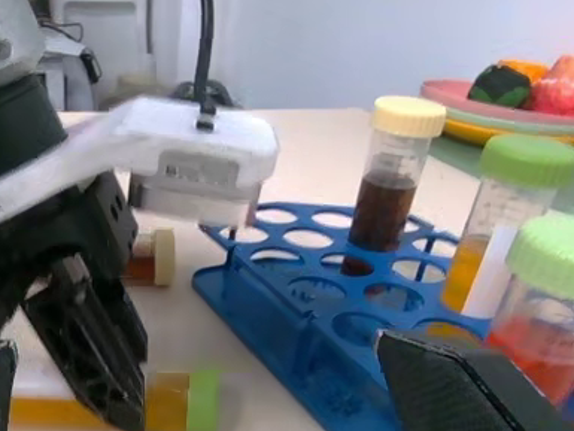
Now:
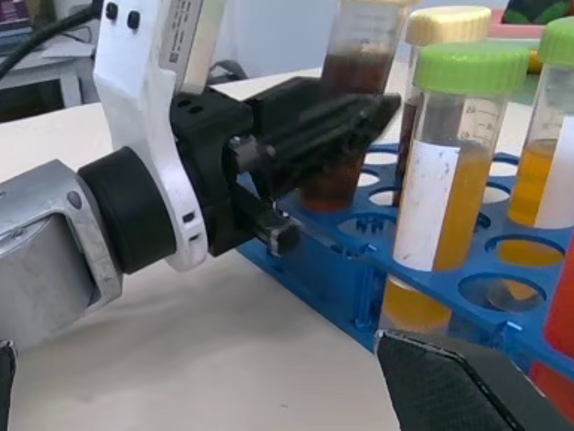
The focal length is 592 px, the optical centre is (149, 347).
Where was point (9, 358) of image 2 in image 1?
on the gripper
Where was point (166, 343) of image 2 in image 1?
hidden
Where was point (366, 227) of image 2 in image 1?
[314, 290]
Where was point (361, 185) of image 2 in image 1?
[316, 246]
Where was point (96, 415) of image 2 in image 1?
out of view
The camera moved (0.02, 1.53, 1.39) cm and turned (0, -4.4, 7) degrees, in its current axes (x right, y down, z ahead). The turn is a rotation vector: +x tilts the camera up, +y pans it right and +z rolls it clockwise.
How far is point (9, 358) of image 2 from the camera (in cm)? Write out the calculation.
Match in image 1: it moves with the camera, so can't triangulate
Depth ≈ 10.5 cm
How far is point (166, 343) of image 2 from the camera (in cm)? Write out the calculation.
Match in image 1: hidden, so can't triangulate
Depth ≈ 27.4 cm
